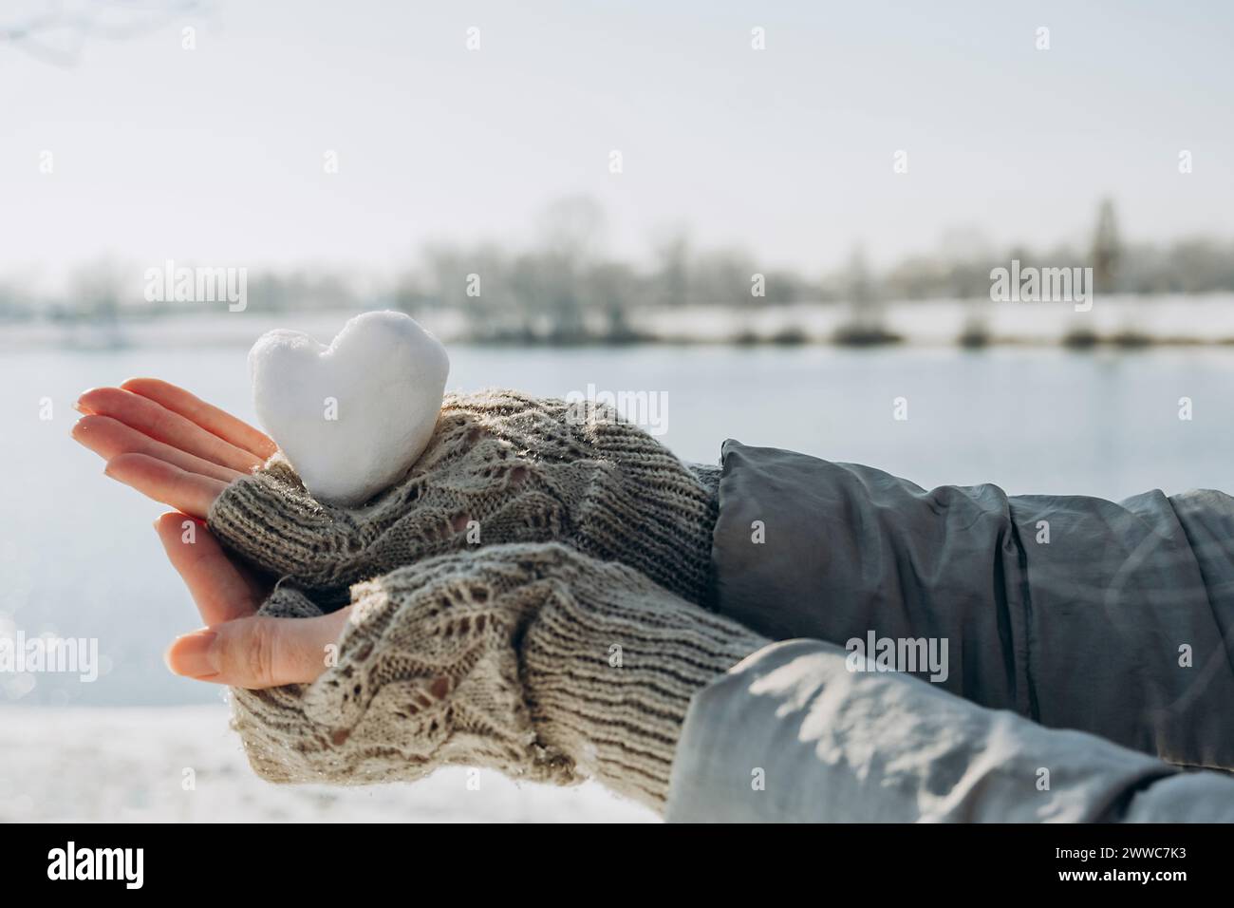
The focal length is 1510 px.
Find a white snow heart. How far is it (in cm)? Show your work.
Pixel: (349, 403)
Edge pixels: (268, 432), (448, 366)
Span in the image = √((448 - 268)² + (432 - 366)²) = 192 px
Actual span ≈ 7.2 cm
Depth = focal length · actual span / span in the image = 1510 · 7.2 / 192 = 56.6 cm
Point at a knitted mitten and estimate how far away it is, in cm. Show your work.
Pixel: (496, 677)
Edge pixels: (233, 703), (763, 644)
Span in the image = √((763 - 233)² + (703 - 644)²) = 533 px
Actual span ≈ 17.0 cm
Depth = focal length · actual span / span in the image = 1510 · 17.0 / 533 = 48.2 cm
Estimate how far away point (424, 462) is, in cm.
57.1
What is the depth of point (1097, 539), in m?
0.551
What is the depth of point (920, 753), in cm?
41.7
